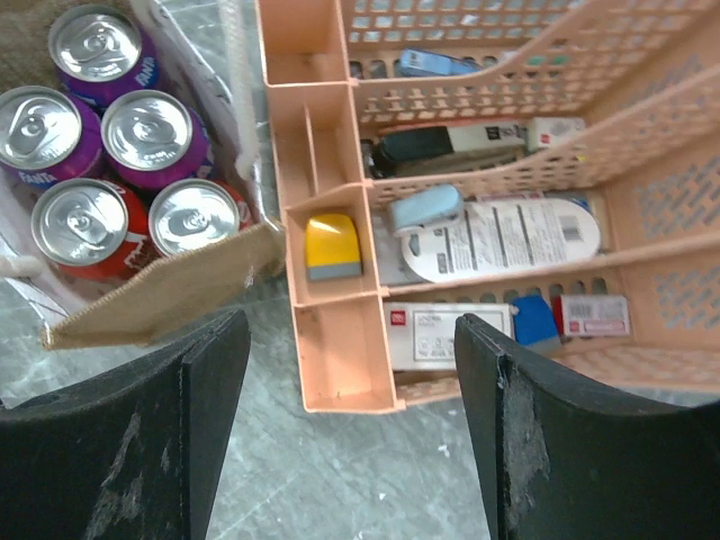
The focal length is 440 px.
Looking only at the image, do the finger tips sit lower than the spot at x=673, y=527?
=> No
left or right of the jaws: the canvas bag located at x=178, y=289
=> Left
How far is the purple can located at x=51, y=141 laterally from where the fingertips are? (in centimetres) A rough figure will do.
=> Left: 19 centimetres
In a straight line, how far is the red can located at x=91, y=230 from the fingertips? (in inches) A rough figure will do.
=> 8 inches
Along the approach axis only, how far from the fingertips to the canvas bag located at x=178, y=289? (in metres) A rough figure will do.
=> 0.08 metres
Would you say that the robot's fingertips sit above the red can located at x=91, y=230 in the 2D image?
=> No
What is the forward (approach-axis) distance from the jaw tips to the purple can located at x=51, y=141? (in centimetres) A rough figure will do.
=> 15 centimetres
